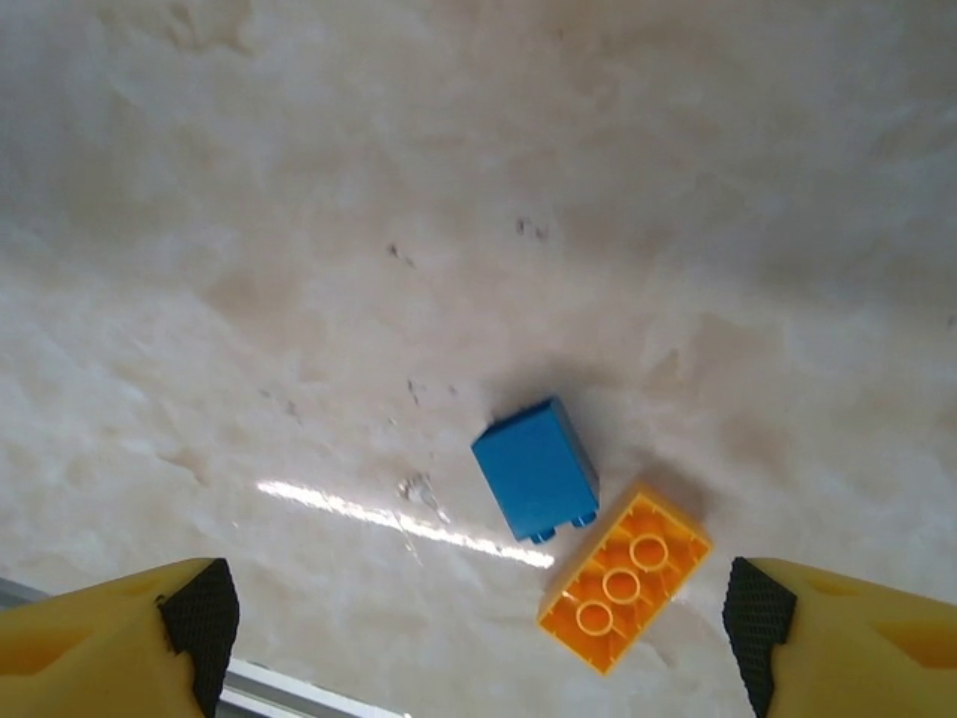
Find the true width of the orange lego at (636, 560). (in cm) Roughly 3.4 centimetres
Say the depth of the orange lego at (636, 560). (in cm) Roughly 20.6 centimetres
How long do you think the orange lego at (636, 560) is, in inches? Roughly 2.5 inches
